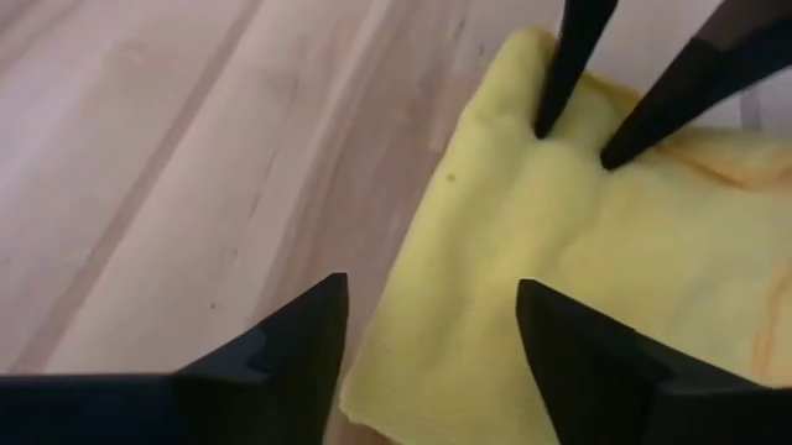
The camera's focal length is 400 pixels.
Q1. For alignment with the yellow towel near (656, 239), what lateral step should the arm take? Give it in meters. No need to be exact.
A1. right 0.09 m

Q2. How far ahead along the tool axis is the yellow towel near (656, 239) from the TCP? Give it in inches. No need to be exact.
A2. approximately 2 in

